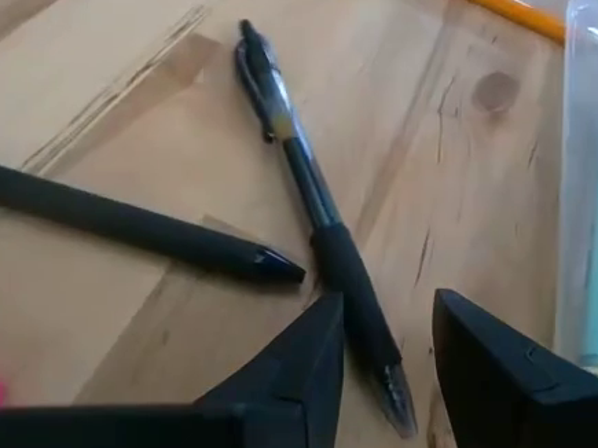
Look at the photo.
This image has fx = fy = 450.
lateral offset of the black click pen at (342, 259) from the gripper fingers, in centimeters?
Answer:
1.1 cm left.
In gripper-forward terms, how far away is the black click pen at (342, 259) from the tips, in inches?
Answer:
0.5 in.
